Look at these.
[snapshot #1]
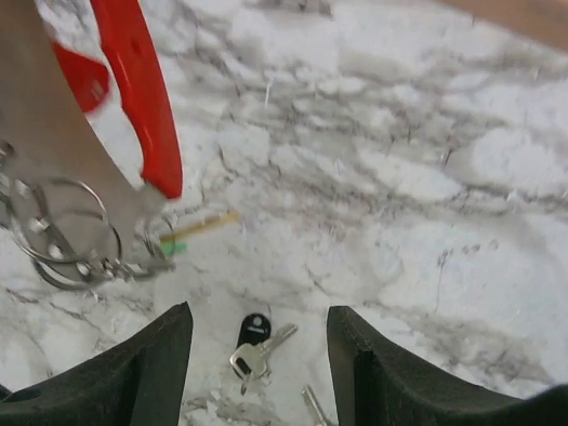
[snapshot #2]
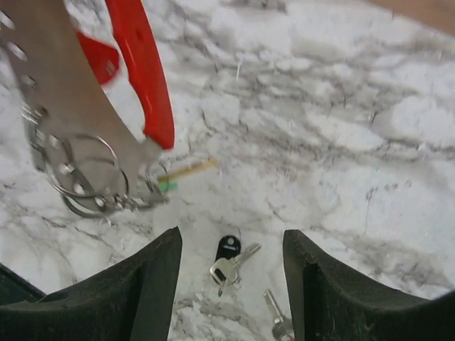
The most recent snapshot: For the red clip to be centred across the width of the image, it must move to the right.
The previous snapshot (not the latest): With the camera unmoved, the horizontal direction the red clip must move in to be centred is right.
